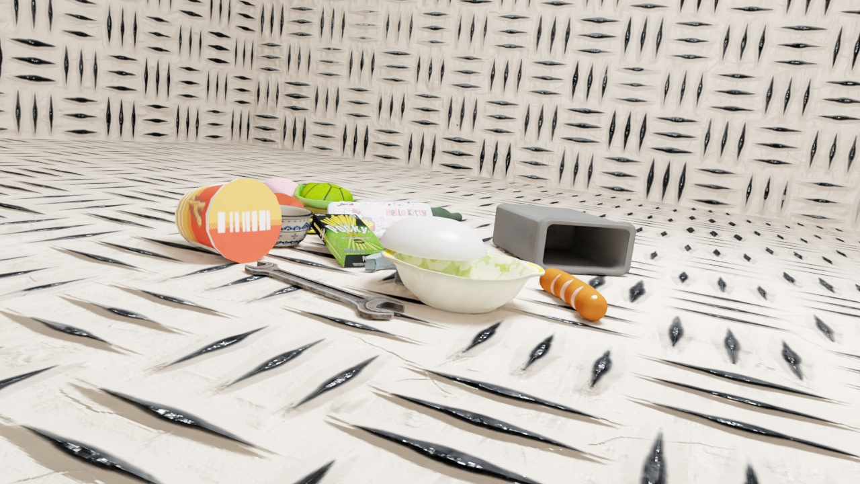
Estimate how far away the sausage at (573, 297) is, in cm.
87.1
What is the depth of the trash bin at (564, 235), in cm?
117.8
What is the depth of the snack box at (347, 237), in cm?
101.5
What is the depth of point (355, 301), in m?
0.804
